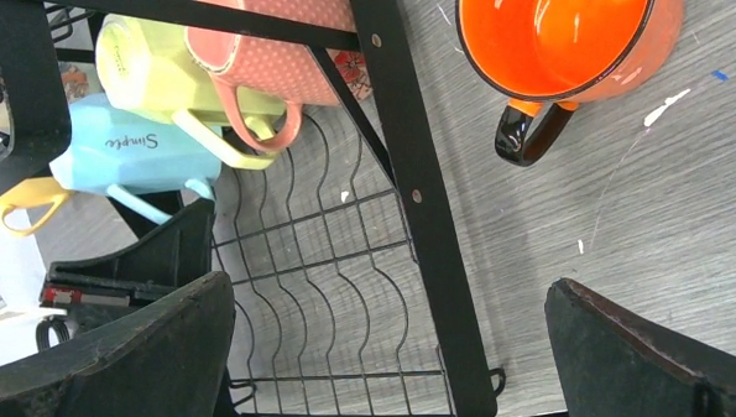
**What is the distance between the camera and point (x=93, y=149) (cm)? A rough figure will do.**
approximately 38 cm

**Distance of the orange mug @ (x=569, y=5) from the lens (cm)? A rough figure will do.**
approximately 28 cm

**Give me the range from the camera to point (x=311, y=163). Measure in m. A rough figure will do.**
approximately 0.43 m

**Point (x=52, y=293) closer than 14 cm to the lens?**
no

